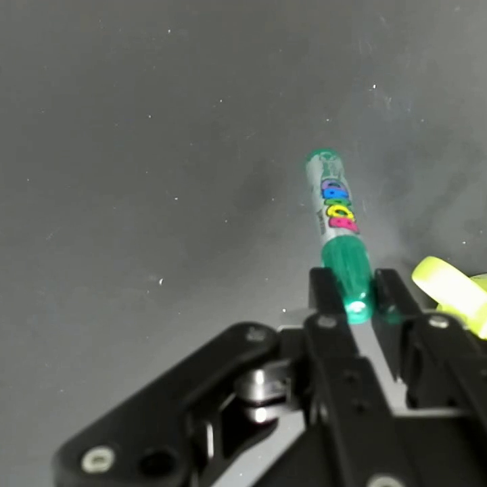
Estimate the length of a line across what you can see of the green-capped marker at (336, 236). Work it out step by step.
True size ≈ 1.4 cm
Opposite edges: (321, 241), (358, 231)
Size in pixels = sqrt((358 - 321)^2 + (241 - 231)^2) = 38 px
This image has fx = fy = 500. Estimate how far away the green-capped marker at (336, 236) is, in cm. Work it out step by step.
Distance = focal length * true size / size in pixels = 500 * 1.4 / 38 = 18.4 cm
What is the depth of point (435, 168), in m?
0.35
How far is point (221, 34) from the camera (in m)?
0.37
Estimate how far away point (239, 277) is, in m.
0.37
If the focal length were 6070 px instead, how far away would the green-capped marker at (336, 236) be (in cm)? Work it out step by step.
Distance = focal length * true size / size in pixels = 6070 * 1.4 / 38 = 223.6 cm
